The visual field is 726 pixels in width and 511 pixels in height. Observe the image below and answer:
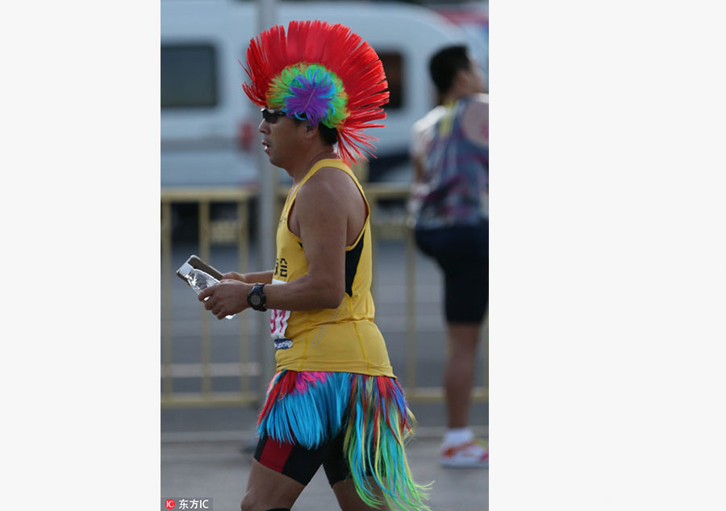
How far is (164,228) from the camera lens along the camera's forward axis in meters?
13.1

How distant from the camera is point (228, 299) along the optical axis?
645 centimetres

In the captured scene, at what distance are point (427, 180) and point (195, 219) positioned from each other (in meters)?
3.76

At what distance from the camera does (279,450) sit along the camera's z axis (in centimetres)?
648

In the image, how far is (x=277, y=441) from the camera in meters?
6.50

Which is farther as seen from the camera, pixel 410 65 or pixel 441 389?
pixel 410 65

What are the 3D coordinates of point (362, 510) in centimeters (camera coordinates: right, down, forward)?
(0, 81, 663)

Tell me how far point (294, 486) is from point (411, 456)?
4580 millimetres

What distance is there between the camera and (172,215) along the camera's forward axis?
1376 centimetres

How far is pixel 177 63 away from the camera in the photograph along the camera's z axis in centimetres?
3503

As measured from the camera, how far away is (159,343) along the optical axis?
25.9 feet

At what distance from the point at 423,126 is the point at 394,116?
2603 centimetres

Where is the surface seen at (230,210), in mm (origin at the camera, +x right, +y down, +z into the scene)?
(-868, -295, 13672)

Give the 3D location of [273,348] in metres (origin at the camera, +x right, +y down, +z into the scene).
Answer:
(-0.46, 0.48, 10.80)

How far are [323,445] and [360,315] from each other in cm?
44

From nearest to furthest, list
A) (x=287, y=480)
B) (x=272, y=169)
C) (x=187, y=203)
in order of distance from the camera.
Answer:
(x=287, y=480) < (x=272, y=169) < (x=187, y=203)

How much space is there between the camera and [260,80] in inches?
259

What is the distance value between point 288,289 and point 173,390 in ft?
25.7

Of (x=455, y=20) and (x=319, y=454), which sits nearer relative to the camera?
(x=319, y=454)

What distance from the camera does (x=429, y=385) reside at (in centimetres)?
1431

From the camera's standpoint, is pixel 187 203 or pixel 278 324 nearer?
pixel 278 324

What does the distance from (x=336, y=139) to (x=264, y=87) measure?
0.32m

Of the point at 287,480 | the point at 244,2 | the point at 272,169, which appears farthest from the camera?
the point at 244,2
